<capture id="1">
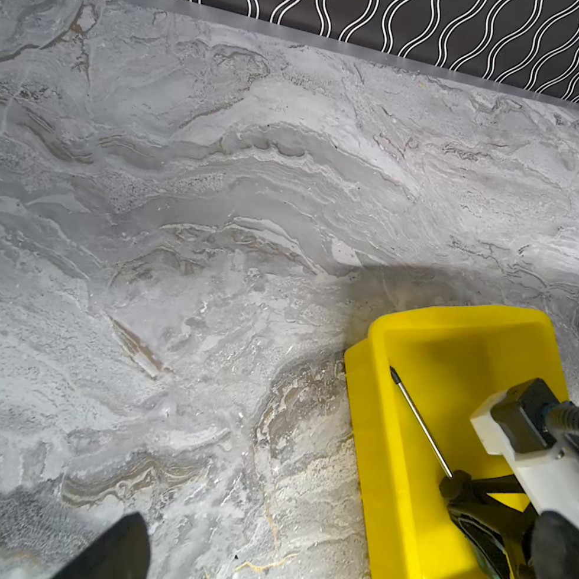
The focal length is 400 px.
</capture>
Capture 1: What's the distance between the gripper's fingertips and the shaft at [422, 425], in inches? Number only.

10.0

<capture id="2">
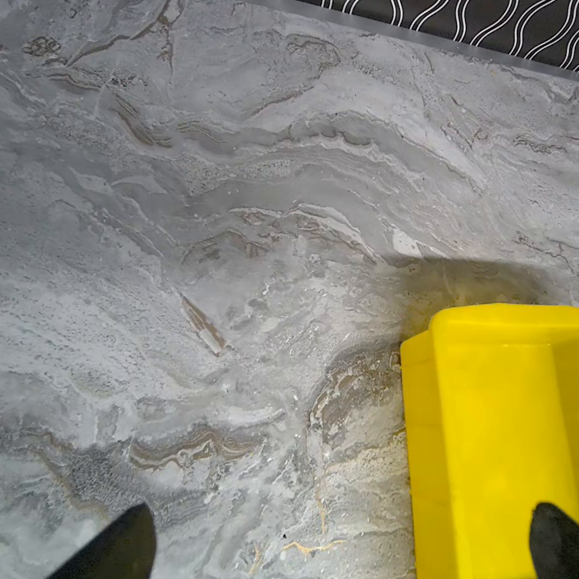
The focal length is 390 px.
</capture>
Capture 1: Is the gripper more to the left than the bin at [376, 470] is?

Yes

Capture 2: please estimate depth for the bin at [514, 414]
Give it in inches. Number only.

13.5

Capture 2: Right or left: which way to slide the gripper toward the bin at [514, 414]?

right

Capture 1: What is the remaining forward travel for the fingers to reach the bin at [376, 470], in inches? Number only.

5.7

